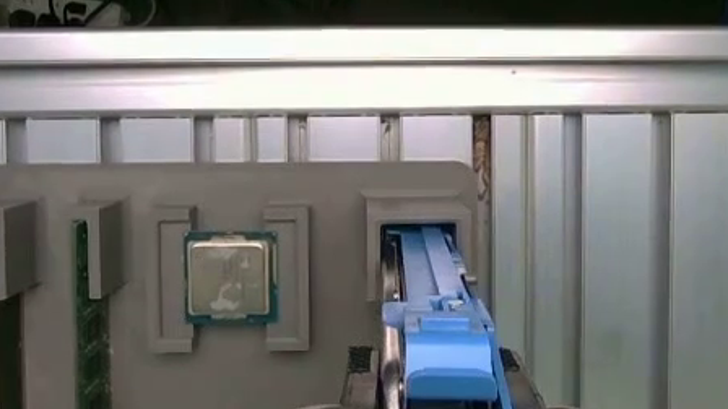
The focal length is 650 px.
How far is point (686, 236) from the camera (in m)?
0.284
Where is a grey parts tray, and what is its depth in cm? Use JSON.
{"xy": [319, 200], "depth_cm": 26.6}
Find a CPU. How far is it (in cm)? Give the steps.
Location: (228, 273)
Edges: (184, 277), (277, 277)
Size in the image = 277 - 184 = 93 px
Physical size: about 3.6 cm
Depth = focal length * physical size / size in the image = 650 * 3.6 / 93 = 25.2 cm
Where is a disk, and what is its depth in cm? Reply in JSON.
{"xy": [433, 288], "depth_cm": 16.9}
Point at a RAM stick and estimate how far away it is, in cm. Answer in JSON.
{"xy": [85, 361], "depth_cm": 24.4}
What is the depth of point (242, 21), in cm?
108.3
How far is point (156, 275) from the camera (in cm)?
25.6
